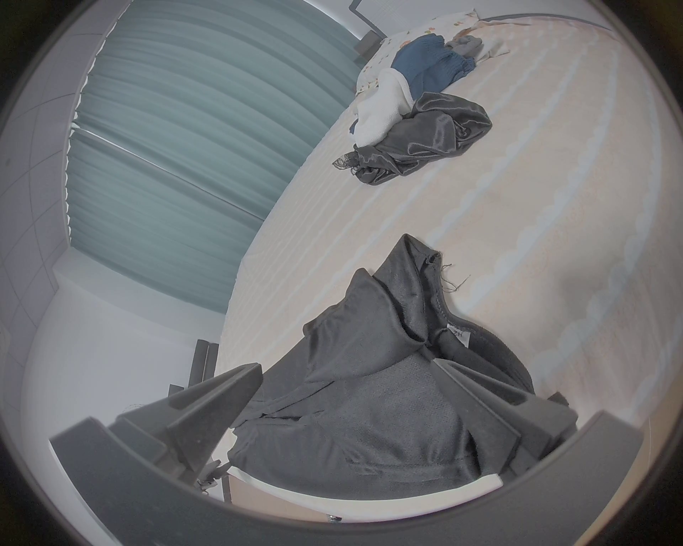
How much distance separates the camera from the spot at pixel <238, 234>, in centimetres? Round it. 166
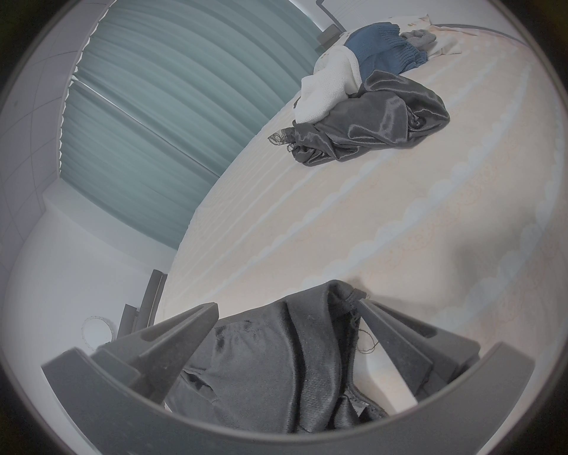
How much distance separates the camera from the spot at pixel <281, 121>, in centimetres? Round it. 60
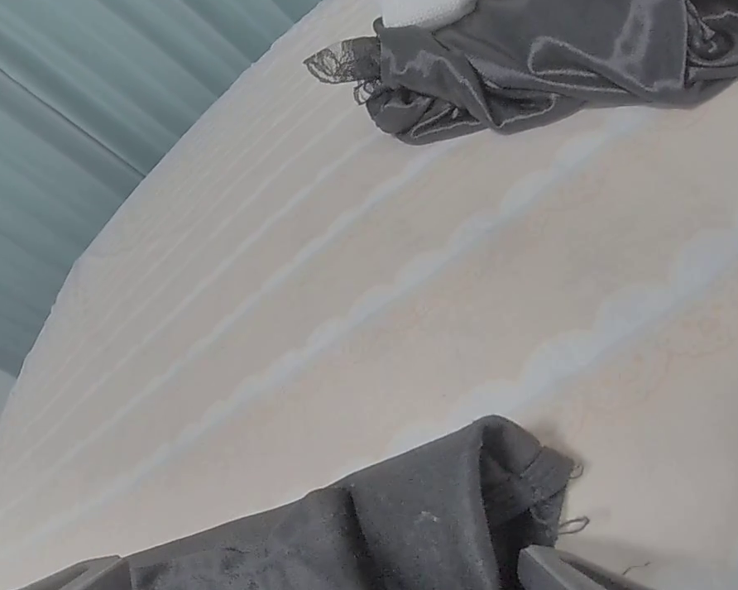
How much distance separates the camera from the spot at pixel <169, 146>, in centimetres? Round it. 147
